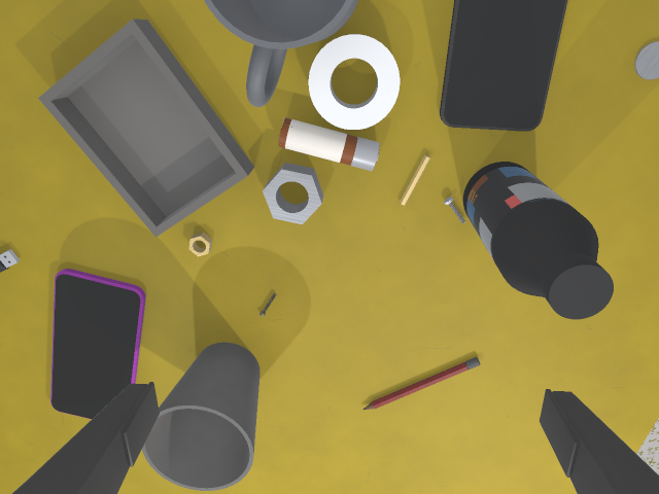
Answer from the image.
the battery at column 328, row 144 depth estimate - 34 centimeters
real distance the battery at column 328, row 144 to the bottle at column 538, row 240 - 15 centimeters
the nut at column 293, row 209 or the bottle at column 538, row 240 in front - the bottle
